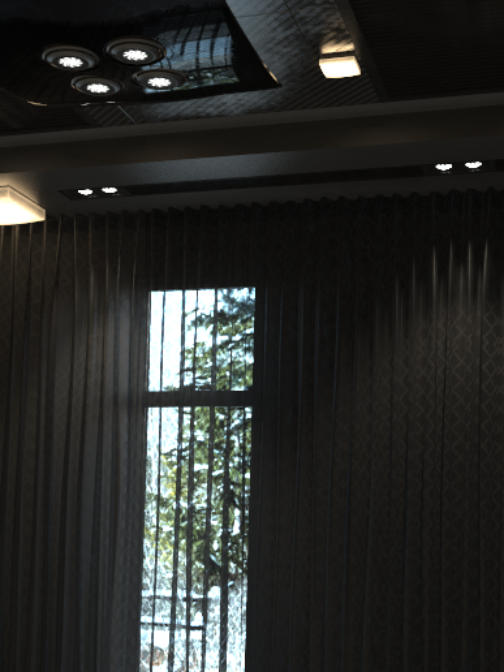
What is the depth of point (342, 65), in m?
5.27
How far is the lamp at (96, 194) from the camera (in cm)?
693.7
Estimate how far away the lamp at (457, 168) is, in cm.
626.9
